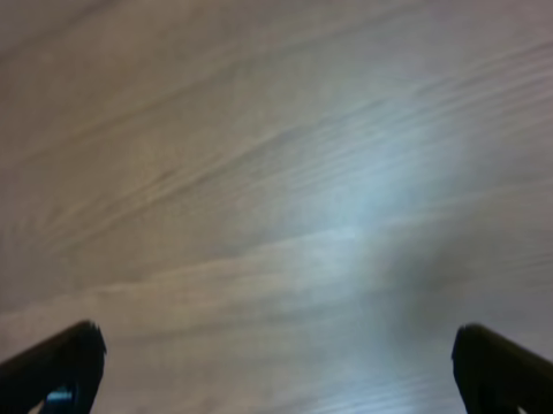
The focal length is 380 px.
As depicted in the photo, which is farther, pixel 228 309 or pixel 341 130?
pixel 228 309

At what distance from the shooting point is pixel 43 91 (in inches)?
20.78

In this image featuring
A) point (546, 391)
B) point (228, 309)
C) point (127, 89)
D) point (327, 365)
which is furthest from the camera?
point (127, 89)

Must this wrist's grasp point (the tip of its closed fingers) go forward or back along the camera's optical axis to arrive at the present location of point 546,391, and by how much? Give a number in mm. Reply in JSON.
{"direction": "back", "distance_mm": 32}

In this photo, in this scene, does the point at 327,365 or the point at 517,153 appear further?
the point at 327,365

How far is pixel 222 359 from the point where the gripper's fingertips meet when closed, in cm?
38.3

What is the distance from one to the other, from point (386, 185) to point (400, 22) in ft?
0.555

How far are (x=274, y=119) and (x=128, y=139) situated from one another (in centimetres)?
20.0

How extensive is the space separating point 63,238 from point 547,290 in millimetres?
574

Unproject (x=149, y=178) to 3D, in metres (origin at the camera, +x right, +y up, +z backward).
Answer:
(-0.161, 0.036, -0.474)

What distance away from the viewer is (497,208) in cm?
35.5

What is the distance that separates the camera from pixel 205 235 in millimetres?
449

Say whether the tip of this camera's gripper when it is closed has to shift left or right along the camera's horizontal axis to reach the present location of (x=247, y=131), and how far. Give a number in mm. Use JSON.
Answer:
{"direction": "left", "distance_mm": 34}

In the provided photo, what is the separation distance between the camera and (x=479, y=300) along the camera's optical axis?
35.9 cm

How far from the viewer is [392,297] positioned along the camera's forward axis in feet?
1.261

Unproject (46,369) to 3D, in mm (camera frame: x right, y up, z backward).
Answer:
(-45, -32, -72)

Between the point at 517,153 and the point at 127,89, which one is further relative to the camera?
the point at 127,89

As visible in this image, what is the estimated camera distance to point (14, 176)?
1.787 feet

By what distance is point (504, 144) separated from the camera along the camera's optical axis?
0.353 meters

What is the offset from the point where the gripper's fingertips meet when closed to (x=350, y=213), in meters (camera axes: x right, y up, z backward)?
(0.079, 0.028, -0.302)

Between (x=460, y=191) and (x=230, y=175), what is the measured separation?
0.808 ft

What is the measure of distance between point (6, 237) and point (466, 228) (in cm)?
61.4

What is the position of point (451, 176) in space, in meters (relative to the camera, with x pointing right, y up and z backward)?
(0.172, 0.030, -0.367)

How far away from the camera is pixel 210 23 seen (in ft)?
1.468

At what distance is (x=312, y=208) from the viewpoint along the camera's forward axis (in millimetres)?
410

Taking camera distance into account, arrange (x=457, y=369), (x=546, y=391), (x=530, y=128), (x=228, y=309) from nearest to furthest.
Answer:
(x=546, y=391) → (x=457, y=369) → (x=530, y=128) → (x=228, y=309)

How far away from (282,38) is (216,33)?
8.5 centimetres
